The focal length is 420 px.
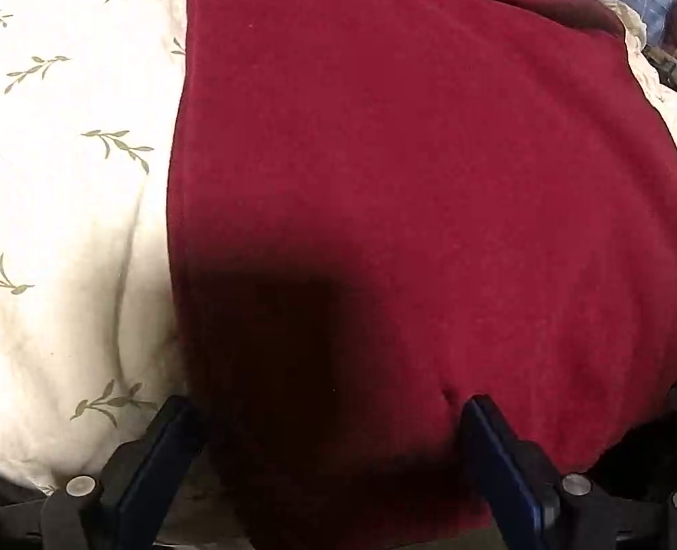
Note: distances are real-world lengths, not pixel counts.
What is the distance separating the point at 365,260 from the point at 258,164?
1.65 inches

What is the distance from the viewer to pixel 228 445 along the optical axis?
10.2 cm

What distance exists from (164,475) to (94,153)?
9.3 centimetres

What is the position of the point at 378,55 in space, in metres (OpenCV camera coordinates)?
(0.016, -0.088, 0.151)

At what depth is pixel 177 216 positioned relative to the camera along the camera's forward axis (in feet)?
0.36

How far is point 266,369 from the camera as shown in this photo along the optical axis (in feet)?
0.35

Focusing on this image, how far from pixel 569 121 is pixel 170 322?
0.670 ft

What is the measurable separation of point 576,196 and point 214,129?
0.15m

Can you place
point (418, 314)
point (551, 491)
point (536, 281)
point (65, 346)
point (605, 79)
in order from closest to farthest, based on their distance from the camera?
point (551, 491)
point (65, 346)
point (418, 314)
point (536, 281)
point (605, 79)

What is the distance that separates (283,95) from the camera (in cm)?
12.8

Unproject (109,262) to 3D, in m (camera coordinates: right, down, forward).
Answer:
(-0.063, -0.004, 0.103)

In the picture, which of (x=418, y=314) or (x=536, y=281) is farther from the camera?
(x=536, y=281)

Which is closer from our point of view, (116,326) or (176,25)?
(116,326)

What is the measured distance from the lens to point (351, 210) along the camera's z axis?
0.12 m

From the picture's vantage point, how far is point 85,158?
0.10m

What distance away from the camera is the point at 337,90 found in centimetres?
13.7

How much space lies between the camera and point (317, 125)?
0.419ft

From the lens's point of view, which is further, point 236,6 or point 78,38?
point 236,6

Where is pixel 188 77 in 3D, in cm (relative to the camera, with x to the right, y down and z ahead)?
(-4.9, -6.5, 12.0)

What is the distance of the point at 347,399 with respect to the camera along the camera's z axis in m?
0.11

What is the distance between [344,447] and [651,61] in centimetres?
80.9

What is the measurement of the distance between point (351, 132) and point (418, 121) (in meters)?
0.03

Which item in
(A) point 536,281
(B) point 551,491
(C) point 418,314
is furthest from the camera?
(A) point 536,281
